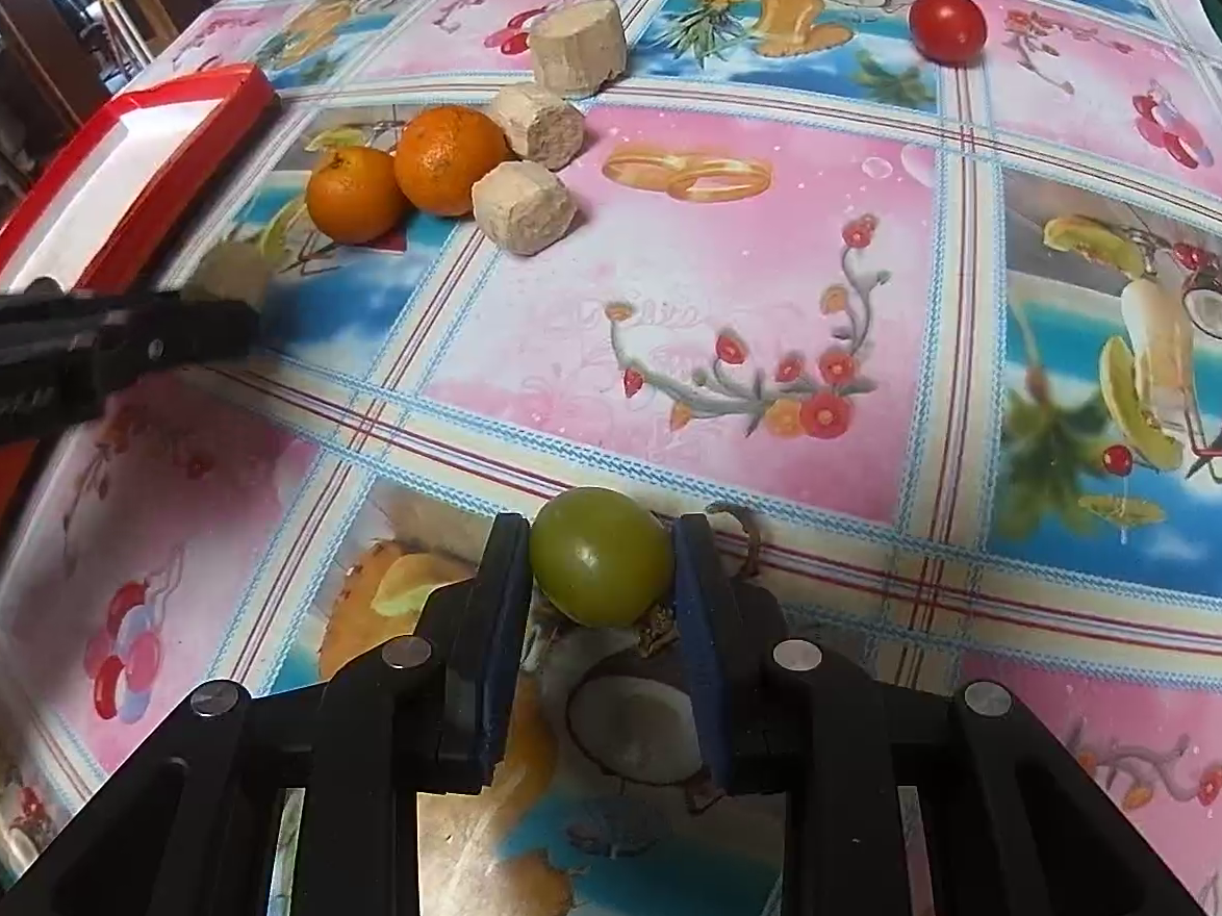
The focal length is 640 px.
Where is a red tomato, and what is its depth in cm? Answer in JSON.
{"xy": [948, 25], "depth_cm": 18.4}
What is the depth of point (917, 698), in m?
0.068
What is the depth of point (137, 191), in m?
0.283
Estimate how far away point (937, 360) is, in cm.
13.9
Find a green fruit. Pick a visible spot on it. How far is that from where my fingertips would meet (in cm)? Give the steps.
Where the fingertips would meet: pixel (598, 542), depth ≈ 12.9 cm
Green fruit: pixel (601, 556), depth ≈ 10.6 cm
Ahead = object depth - fingertip depth = 10.6 - 12.9 = -2.3 cm
Right of the fingertips ≈ 0.0 cm
Down from the fingertips ≈ -0.4 cm
Distance = √(ahead² + right² + down²) = √((-2.3)² + 0.0² + (-0.4)²) = 2.3 cm
